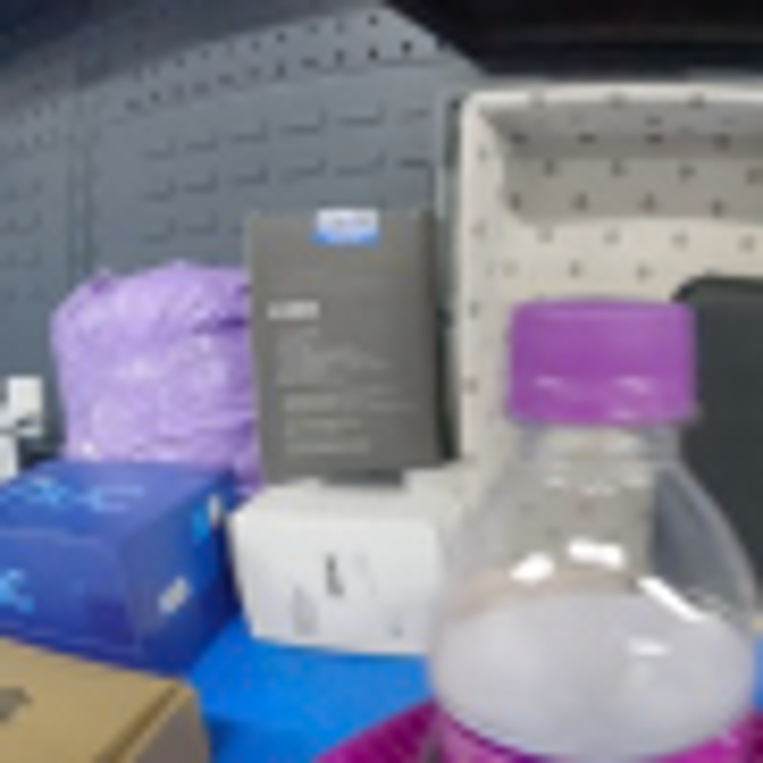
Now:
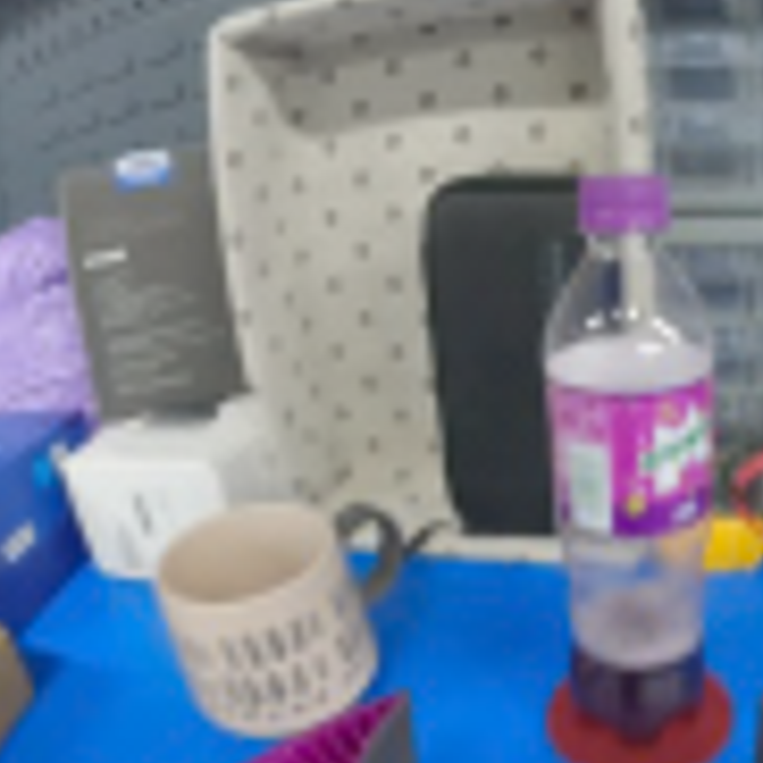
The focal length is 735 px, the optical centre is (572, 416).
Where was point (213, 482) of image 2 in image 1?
[433, 548]
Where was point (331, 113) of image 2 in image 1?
[550, 203]
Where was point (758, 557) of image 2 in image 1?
out of view
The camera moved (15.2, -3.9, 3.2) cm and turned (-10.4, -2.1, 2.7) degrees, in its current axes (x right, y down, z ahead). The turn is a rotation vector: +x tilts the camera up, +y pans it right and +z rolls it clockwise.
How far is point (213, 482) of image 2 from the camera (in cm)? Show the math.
Match in image 1: (433, 548)
Lens distortion: too large to triangulate
Depth by eye ≈ 40.5 cm
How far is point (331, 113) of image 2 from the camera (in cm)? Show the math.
Match in image 1: (550, 203)
Lens distortion: too large to triangulate
Depth by eye ≈ 43.6 cm
